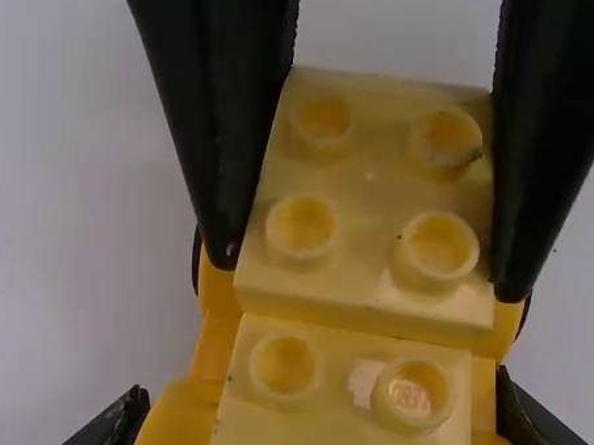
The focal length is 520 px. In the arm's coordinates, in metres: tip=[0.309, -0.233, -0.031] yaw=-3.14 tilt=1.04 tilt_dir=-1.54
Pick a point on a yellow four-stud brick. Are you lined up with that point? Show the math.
Yellow four-stud brick: pixel (369, 206)
Where the gripper would land, going straight down: (303, 416)
Gap right in the image ≈ 0.010 m
Gap up in the image ≈ 0.017 m
Image right, in the arm's axes = (cos(yaw), sin(yaw)) = (cos(-3.14), sin(-3.14)) = (-1.000, -0.002)
Image up, in the arm's axes = (-sin(yaw), cos(yaw)) = (0.002, -1.000)
Move = gap right * image right + gap up * image up = 0.010 * (-1.000, -0.002) + 0.017 * (0.002, -1.000) = (-0.010, -0.017) m
Target = tip + move = (0.309, -0.233) + (-0.010, -0.017) = (0.299, -0.250) m
Length of the move = sqrt((-0.010)^2 + (-0.017)^2) = 0.01972 m
Lined up (within 0.02 m)? 0.01972 < 0.02, so yes
